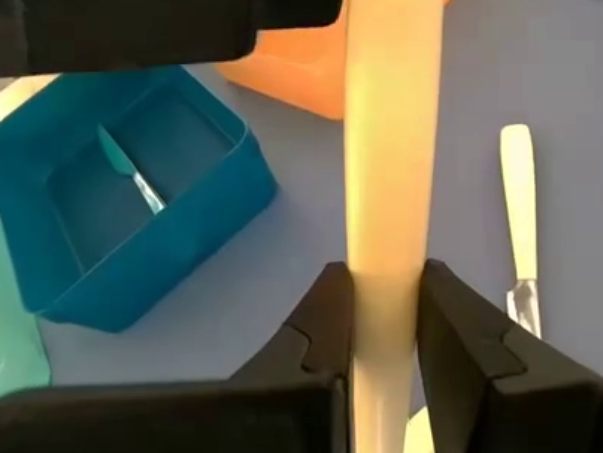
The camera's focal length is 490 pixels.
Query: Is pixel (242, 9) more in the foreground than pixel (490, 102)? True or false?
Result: true
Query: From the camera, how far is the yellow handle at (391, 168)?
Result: 9.9 centimetres
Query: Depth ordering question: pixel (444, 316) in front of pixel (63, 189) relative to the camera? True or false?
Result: true
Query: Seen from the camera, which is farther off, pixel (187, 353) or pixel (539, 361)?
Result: pixel (187, 353)
